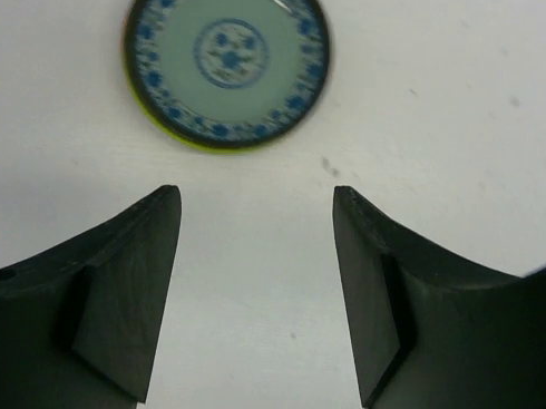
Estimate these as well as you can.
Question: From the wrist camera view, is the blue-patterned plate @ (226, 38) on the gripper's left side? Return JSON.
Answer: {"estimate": true}

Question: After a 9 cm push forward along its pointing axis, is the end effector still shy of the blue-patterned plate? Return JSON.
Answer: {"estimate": true}

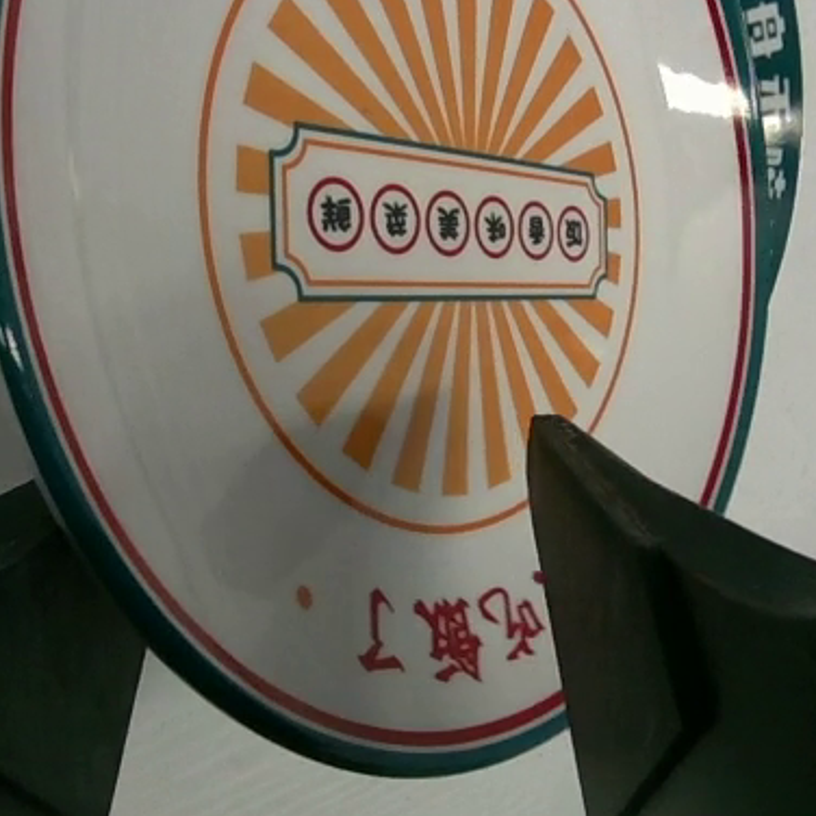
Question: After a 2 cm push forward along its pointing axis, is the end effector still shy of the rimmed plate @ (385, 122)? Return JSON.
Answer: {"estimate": true}

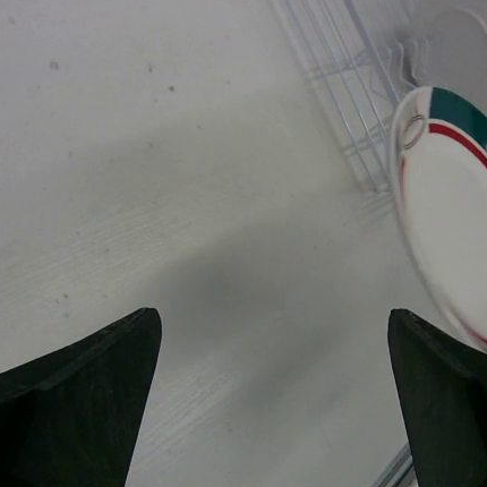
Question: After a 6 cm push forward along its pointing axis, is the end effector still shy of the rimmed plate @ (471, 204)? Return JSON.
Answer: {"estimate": true}

